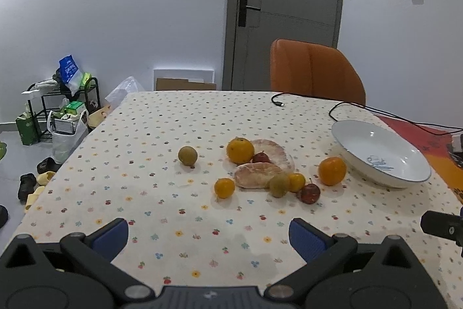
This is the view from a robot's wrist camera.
Question: For someone facing the camera, would it be right to tell them the orange at (331, 168) is on their right compared to the small yellow fruit at (224, 186)?
Answer: no

Question: If you cut the picture in two and binned the half without the part of the white plate at (376, 151), which half, right or left, did you bin?
Answer: left

Question: If motion from the small yellow fruit at (224, 186)'s position to the orange at (331, 168)'s position continued one more equal step, would it end up to the right or left of the orange at (331, 168)?
Answer: right

